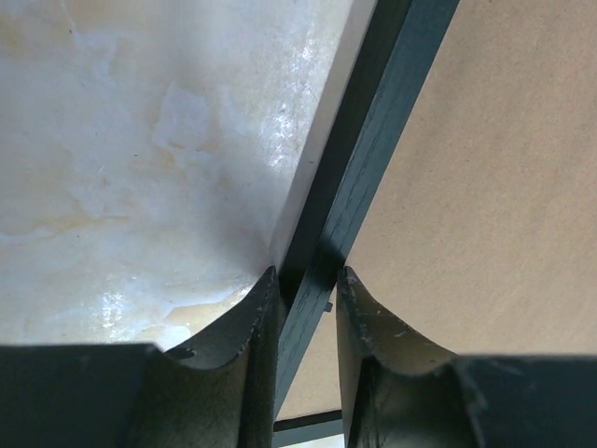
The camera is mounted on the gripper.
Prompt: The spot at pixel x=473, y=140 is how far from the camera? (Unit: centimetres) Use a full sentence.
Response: The distance from the camera to the spot at pixel x=473, y=140 is 14.3 cm.

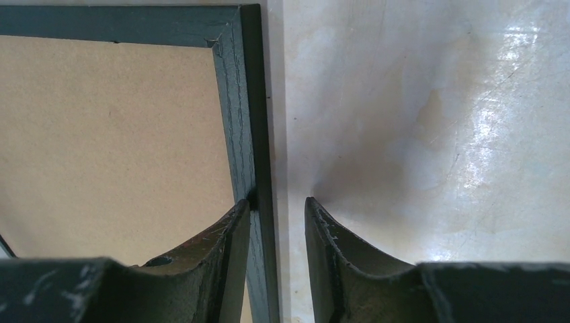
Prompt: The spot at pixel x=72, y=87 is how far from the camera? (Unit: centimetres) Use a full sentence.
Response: The distance from the camera to the spot at pixel x=72, y=87 is 18.1 cm.

